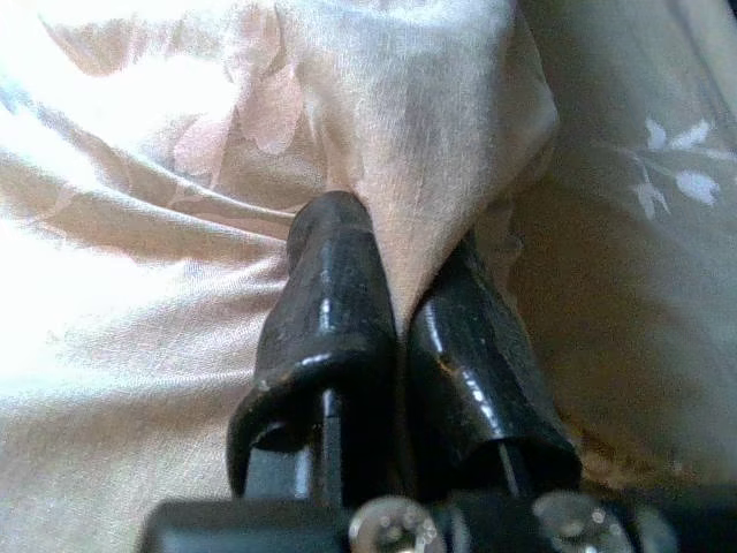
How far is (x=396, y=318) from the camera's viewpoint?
5.8 centimetres

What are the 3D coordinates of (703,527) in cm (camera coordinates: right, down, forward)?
(3.9, 3.0, 5.4)

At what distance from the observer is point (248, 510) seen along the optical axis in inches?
2.12

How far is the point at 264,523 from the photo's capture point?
0.172 ft

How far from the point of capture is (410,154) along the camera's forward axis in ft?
0.209

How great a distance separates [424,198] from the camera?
0.062 m

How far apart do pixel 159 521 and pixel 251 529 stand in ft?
0.033

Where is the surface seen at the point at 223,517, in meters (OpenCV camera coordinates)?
(-0.017, 0.028, 0.052)

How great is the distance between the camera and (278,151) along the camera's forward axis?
9.6cm

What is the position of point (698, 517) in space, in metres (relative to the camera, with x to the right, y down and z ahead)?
(0.039, 0.029, 0.055)

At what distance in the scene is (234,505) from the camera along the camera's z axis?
0.054 m

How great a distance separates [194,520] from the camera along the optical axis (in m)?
0.051

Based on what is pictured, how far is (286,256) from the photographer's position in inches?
3.76
